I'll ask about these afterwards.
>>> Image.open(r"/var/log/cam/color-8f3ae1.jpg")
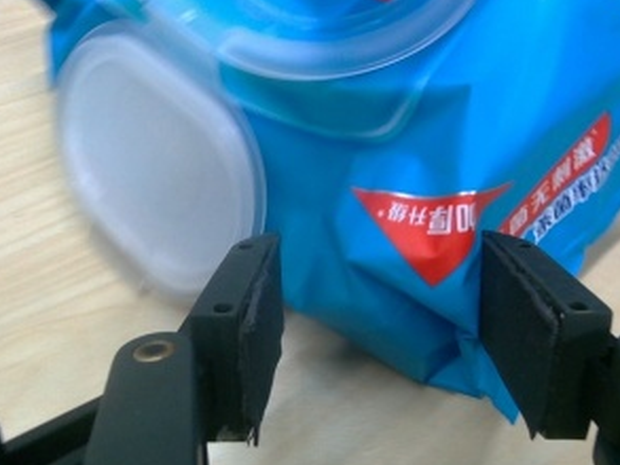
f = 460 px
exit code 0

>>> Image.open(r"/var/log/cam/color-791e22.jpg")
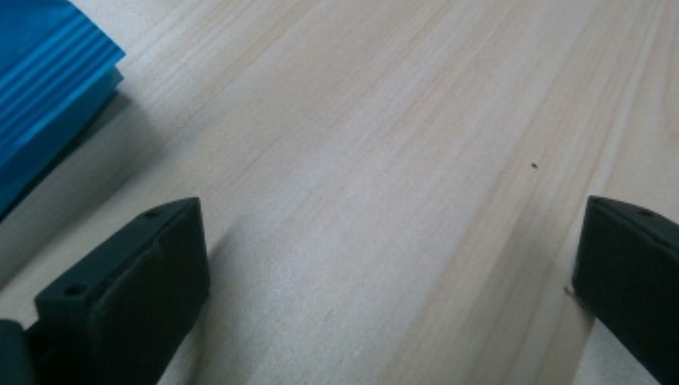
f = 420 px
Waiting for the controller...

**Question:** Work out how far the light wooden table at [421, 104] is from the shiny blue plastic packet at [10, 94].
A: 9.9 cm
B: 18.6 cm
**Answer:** A

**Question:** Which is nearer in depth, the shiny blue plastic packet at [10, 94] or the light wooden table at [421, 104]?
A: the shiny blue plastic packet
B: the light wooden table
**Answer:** A

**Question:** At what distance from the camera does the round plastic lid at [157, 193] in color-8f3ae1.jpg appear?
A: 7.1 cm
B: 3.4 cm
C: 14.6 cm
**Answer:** C

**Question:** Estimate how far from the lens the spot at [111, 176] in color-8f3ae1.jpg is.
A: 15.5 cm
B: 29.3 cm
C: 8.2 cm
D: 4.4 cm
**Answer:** A

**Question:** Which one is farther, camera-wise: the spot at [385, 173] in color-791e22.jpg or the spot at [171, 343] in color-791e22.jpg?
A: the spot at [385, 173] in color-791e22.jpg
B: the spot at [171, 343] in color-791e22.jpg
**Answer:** A

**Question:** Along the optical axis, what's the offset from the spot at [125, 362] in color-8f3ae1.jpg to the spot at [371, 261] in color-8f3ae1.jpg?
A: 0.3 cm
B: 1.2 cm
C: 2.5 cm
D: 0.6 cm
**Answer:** C

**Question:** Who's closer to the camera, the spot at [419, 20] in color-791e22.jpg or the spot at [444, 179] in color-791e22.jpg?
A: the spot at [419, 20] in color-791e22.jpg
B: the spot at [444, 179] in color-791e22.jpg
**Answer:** B

